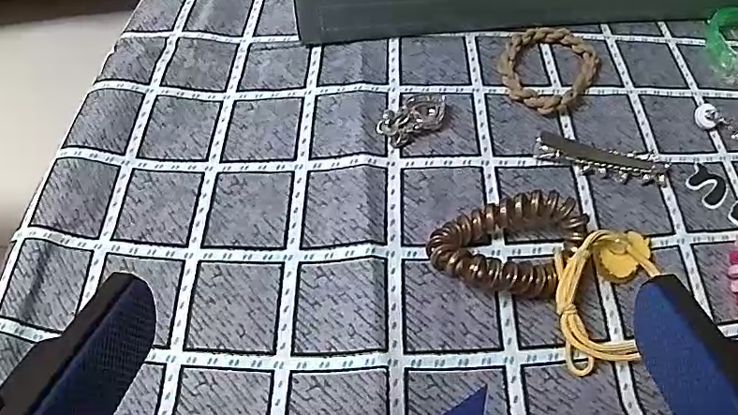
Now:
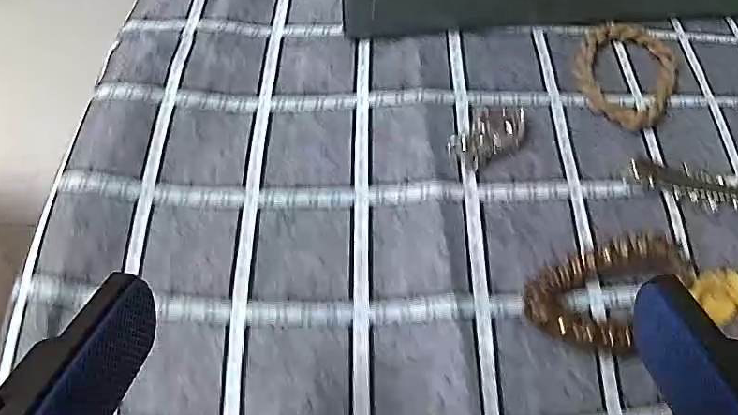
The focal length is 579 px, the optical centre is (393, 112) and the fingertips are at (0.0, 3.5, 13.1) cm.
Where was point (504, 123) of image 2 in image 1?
[428, 109]
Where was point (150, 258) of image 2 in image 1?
[126, 212]
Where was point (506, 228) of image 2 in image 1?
[422, 191]
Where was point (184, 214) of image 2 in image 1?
[156, 178]
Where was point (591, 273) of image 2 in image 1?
[495, 228]
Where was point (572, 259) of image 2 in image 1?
[475, 215]
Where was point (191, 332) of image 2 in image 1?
[152, 271]
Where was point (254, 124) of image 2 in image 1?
[220, 111]
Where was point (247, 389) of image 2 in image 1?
[193, 316]
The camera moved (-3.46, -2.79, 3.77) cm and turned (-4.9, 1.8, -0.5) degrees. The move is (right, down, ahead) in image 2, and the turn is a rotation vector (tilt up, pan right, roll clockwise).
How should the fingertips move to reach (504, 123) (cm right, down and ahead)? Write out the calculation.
Match in image 1: (428, 109)
Lens distortion: small
Without the rotation = (428, 109) rotated by (4.9, -1.8, 0.5) degrees = (410, 60)
Shift in x = 410 − 504 = -94 px
Pixels from centre = 410 − 393 = 17 px
Depth = (focal length × move right − pixels from centre × move ahead) ÷ shift = (579 × (-3.46) − 17 × 3.77) ÷ (-94) = (-2003.34 − 64.09) ÷ (-94) = -2067.43 ÷ (-94) = 22.0 cm
Right of the camera = (x − centre x) × depth ÷ focal length = (504 − 393) × 22.0 ÷ 579 = 4.2 cm
Down from the camera = (y − centre y) × depth ÷ focal length = (123 − 112) × 22.0 ÷ 579 = 0.4 cm
From the fingertips = (right, down, depth) − fingertips = (4.2, 0.4, 22.0) − (0.0, 3.5, 13.1) = (4.2, -3.1, 8.9) cm
If I closed now, would that point be between the fingertips? no
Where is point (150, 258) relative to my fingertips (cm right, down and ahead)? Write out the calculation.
Match in image 1: (126, 212)
Lens distortion: large, but it mostly cancels out here
Without the rotation = (126, 212) rotated by (4.9, -1.8, 0.5) degrees = (106, 160)
Shift in y = 160 − 258 = -98 px
Pixels from centre = 160 − 112 = 48 px
Depth = (focal length × move down − pixels from centre × move ahead) ÷ shift = (579 × (-2.79) − 48 × 3.77) ÷ (-98) = (-1615.41 − 180.96) ÷ (-98) = -1796.37 ÷ (-98) = 18.3 cm
Right of the camera ≈ -8.5 cm
Down from the camera ≈ 5.1 cm
From the fingertips = (right, down, depth) − fingertips = (-8.5, 5.1, 18.3) − (0.0, 3.5, 13.1) = (-8.5, 1.6, 5.2) cm
If I closed now, would that point be between the fingertips? no
